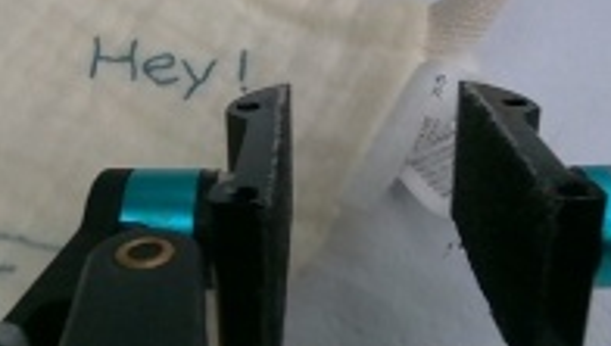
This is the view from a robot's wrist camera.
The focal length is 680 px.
depth of pixel (528, 263)
a) 2.1 in
b) 4.5 in
c) 3.1 in
c)
Determine the additional camera distance of pixel (244, 63) over pixel (484, 104).
a) 1.1 in
b) 1.7 in
b)
How far does pixel (528, 263) sit from pixel (244, 63)?
a) 0.5 in
b) 3.0 in
c) 0.9 in
d) 1.6 in
b)
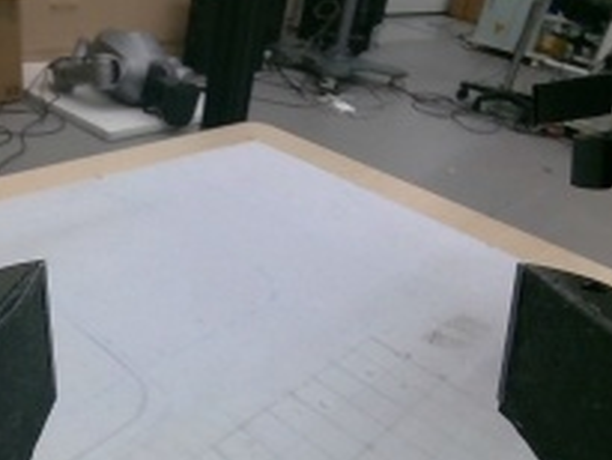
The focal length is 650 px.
depth of pixel (341, 34)
a) 292.3 in
b) 144.4 in
b)
Determine the additional camera distance of pixel (94, 159) over pixel (55, 198).
a) 40.3 in
b) 19.6 in
c) 4.6 in
d) 9.5 in
c)
How far does pixel (55, 198) sit from pixel (94, 159)?
a) 2.3 in
b) 4.9 in
c) 1.0 in
b)
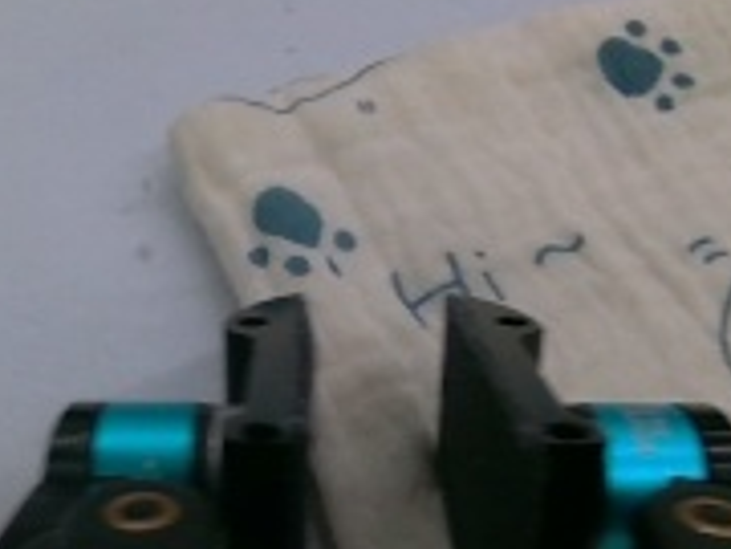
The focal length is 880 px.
depth of pixel (688, 246)
a) 5.3 in
b) 3.3 in
a)
Determine the additional camera distance of pixel (408, 323) over pixel (696, 477).
a) 1.2 in
b) 1.8 in
a)
How far does pixel (400, 392) sit from pixel (408, 323)?
0.4 in
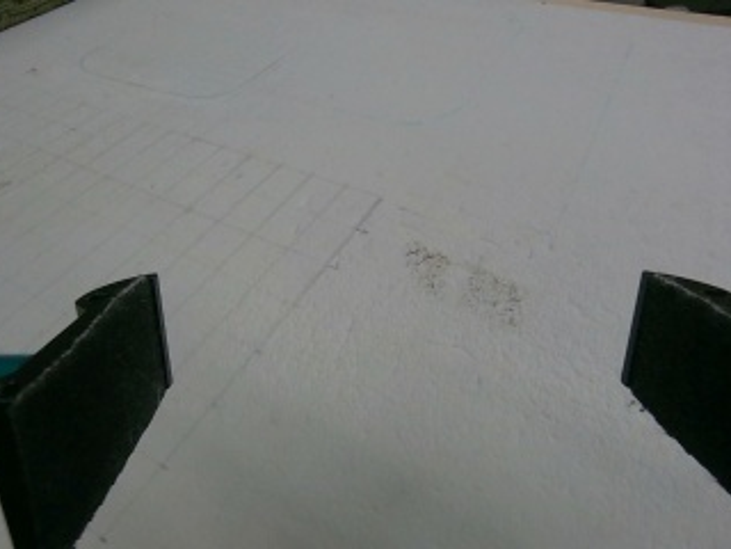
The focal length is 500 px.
depth of pixel (92, 360)
a) 2.7 in
b) 4.9 in
a)
Determine the additional camera distance of pixel (394, 261) over pixel (599, 486).
a) 4.3 in
b) 0.7 in
c) 2.4 in
d) 1.3 in
c)
How far does pixel (382, 37) sit from pixel (455, 444)?
a) 24.7 in
b) 11.7 in
b)
